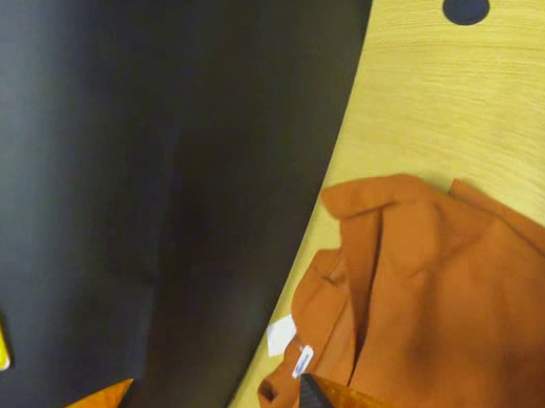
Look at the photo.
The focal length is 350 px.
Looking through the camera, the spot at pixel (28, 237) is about 24 centimetres away.
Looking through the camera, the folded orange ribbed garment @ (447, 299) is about 22 centimetres away.
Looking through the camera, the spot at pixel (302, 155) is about 38 centimetres away.
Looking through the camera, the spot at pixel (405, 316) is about 25 centimetres away.
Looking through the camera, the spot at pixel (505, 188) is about 21 centimetres away.
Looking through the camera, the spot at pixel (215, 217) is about 34 centimetres away.
